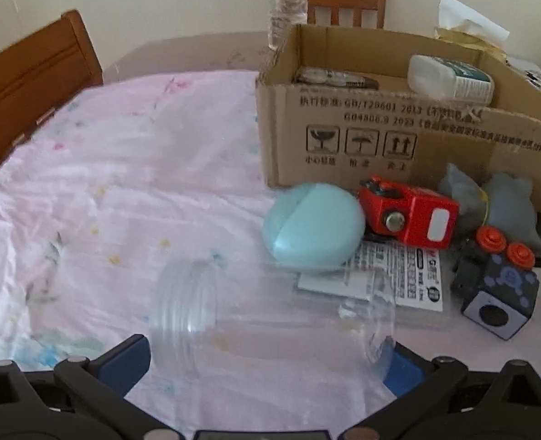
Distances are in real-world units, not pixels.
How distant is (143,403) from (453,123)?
22.2 centimetres

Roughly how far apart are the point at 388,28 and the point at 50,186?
1.279m

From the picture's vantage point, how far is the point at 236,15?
1130mm

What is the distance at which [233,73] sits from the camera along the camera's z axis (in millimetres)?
400

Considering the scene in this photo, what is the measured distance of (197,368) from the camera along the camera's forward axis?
0.471 feet

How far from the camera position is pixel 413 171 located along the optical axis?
8.00 inches

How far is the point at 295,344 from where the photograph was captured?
0.151 metres

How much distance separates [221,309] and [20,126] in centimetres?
48.1

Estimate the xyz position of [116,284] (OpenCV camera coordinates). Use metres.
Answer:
(-0.089, 0.035, 0.178)

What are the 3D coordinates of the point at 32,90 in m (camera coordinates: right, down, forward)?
(-0.380, -0.223, 0.424)

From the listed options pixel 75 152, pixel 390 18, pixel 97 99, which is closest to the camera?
pixel 75 152

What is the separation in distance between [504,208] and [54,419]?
0.732 feet

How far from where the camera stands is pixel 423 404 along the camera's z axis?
0.065 metres

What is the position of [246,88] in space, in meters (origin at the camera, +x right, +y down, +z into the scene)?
(-0.026, -0.150, 0.366)

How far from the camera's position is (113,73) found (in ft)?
1.621

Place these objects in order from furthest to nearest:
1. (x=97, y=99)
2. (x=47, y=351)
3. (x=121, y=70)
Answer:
(x=121, y=70), (x=97, y=99), (x=47, y=351)

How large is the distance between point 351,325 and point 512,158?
0.154 metres

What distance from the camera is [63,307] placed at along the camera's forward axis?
165 mm

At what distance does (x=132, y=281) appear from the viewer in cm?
18.0

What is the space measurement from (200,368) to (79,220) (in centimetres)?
14.6

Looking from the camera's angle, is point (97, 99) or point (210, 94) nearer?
point (210, 94)

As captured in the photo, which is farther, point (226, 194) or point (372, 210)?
point (226, 194)
